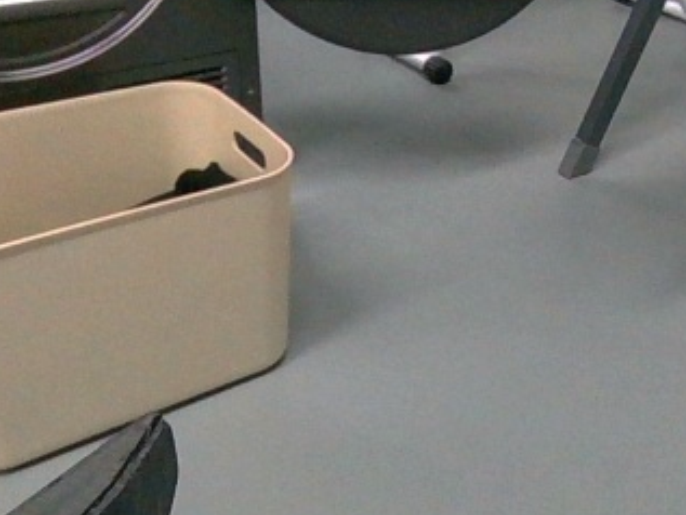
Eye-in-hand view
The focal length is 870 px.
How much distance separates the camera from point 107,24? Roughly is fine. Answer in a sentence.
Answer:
Point 107,24 appears at a camera distance of 42 inches.
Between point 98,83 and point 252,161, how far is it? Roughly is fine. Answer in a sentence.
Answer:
distance from point 252,161 to point 98,83 is roughly 10 inches
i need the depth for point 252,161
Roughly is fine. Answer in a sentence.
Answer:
Along the camera's viewing axis, point 252,161 is 38 inches out.
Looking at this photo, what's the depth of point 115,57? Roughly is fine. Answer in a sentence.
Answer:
The distance from the camera to point 115,57 comes out to 42 inches.
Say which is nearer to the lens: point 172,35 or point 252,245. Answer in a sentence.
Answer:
Weighing point 172,35 against point 252,245 for camera distance, the nearer is point 252,245.
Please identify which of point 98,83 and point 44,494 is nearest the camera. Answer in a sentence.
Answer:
Measured from the camera, the closer of point 98,83 and point 44,494 is point 44,494.
